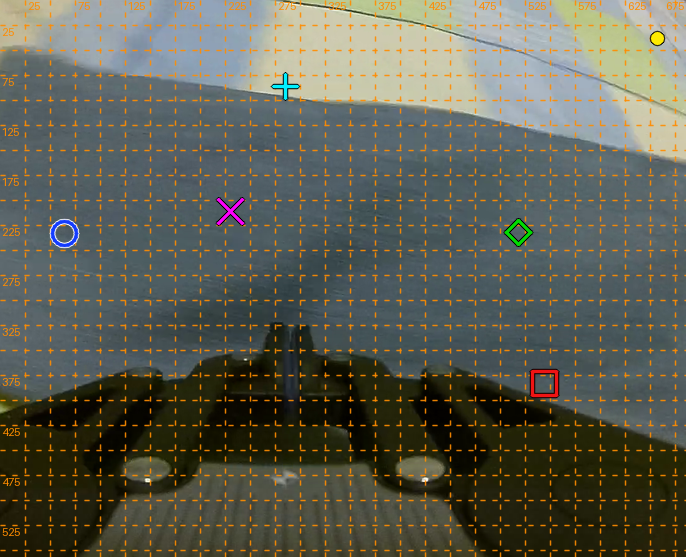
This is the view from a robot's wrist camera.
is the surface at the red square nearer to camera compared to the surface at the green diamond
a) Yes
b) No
a
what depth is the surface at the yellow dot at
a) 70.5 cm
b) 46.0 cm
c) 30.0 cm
b
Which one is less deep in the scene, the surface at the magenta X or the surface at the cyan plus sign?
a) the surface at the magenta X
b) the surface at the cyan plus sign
a
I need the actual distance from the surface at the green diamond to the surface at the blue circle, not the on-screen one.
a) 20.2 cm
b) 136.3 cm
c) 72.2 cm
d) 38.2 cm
a
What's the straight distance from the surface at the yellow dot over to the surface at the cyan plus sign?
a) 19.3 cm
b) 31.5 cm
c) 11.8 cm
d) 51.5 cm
d
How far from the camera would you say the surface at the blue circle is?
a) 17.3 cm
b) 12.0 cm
a
